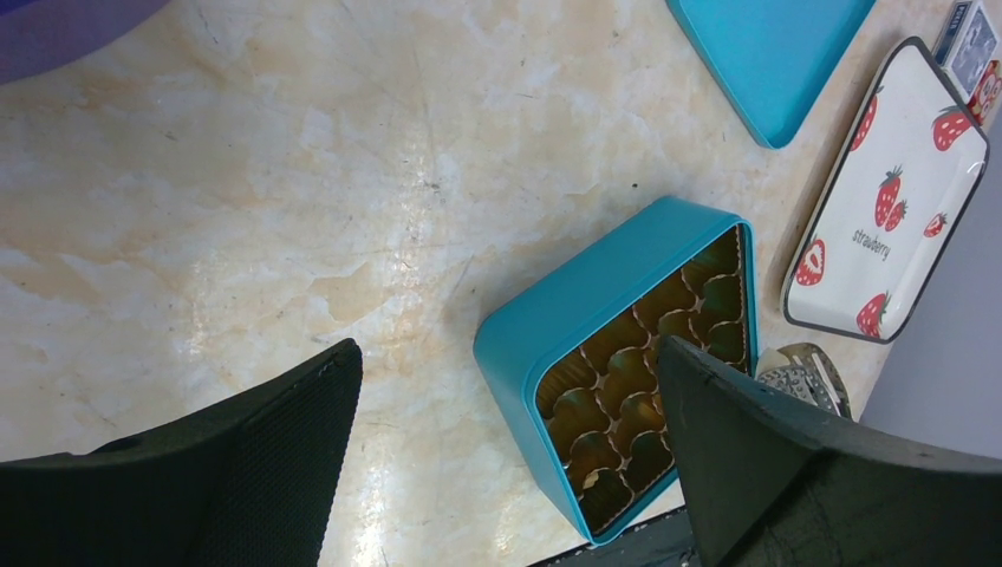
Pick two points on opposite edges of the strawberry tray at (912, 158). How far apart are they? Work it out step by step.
True span ≈ 27.4 cm
Opposite edges: (835, 332), (948, 80)
Span in pixels = sqrt((948 - 835)^2 + (332 - 80)^2) = 276 px
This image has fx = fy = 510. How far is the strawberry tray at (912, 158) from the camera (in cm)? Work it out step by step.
Distance from the camera = focal length * true span / span in pixels = 510 * 27.4 / 276 = 50.6 cm
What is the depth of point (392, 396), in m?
0.289
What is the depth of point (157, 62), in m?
0.182
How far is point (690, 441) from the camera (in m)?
0.122
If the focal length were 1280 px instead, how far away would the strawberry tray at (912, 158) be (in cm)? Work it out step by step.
Distance from the camera = focal length * true span / span in pixels = 1280 * 27.4 / 276 = 127.1 cm
